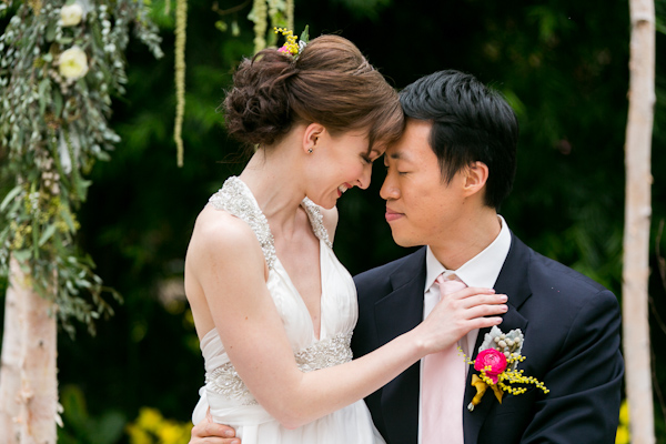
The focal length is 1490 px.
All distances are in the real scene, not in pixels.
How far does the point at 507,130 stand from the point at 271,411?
1.45 metres

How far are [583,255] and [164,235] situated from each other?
10.5ft

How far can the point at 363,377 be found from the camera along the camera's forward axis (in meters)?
4.39

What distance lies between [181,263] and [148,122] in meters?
1.95

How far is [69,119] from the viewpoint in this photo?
5.91 meters

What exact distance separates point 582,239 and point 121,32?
355 centimetres

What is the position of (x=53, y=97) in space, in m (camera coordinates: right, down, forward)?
(-1.11, -0.50, 5.90)

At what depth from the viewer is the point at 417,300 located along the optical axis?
552cm

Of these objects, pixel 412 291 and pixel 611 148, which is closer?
pixel 412 291

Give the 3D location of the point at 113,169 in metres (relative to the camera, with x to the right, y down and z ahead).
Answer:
(-1.42, -0.34, 9.65)

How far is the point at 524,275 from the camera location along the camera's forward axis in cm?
512

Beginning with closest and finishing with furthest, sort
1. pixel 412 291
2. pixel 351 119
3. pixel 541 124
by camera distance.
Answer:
pixel 351 119 → pixel 412 291 → pixel 541 124

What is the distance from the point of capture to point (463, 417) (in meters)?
4.93

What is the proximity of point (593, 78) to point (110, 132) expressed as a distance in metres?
4.12

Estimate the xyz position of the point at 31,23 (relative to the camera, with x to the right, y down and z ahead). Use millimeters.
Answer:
(-1190, -782, 5871)

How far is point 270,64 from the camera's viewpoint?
15.7 feet

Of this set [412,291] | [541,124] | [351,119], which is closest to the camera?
[351,119]

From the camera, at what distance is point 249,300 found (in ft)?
14.2

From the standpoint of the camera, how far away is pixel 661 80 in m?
8.78

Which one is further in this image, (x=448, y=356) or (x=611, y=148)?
(x=611, y=148)

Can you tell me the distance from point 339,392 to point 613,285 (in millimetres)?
4864

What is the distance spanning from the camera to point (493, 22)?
948 centimetres
